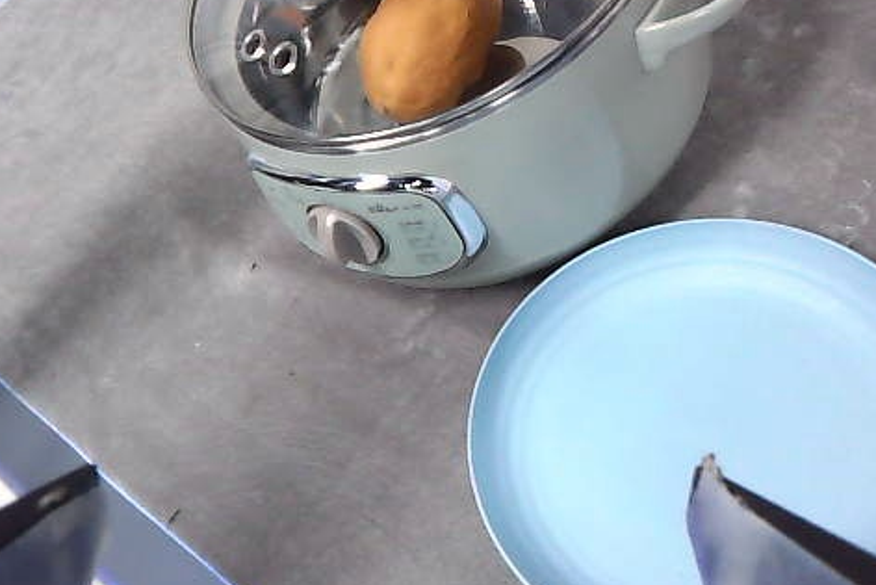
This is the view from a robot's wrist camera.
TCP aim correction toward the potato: 2 cm right, then 6 cm up
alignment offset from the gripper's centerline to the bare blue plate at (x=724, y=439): 14 cm right, then 11 cm down
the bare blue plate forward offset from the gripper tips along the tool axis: 21 cm
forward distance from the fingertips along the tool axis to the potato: 33 cm
